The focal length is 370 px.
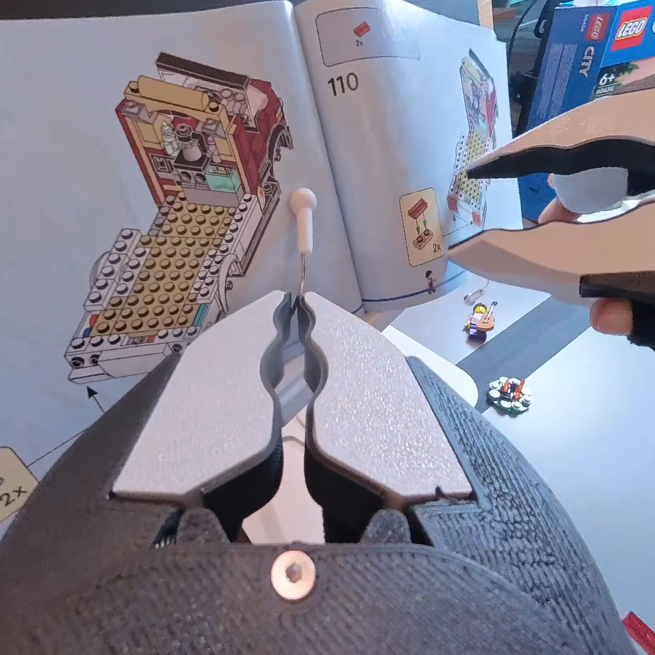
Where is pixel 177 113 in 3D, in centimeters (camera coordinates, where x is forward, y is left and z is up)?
(11.4, 4.9, 6.9)

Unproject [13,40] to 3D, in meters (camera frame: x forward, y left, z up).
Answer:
(0.087, 0.081, 0.074)

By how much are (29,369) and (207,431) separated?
67 mm

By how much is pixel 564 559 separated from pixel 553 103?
1.706ft

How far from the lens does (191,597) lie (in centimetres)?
4.6

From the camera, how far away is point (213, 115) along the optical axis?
0.397 feet

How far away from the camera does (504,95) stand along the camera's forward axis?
24.4cm

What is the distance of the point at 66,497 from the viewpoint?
0.194ft

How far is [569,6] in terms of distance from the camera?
39.4 centimetres

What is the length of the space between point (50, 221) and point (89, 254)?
0.013 metres

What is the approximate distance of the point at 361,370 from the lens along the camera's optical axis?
0.093 metres

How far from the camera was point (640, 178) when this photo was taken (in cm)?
17.0

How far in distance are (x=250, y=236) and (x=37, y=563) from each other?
0.110 m

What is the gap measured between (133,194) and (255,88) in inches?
2.33

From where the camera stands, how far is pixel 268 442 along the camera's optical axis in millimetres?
72

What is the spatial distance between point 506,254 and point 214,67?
0.426 feet

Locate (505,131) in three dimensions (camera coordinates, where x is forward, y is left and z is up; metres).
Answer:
(0.245, -0.112, 0.125)

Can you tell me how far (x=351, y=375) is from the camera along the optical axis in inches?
3.57
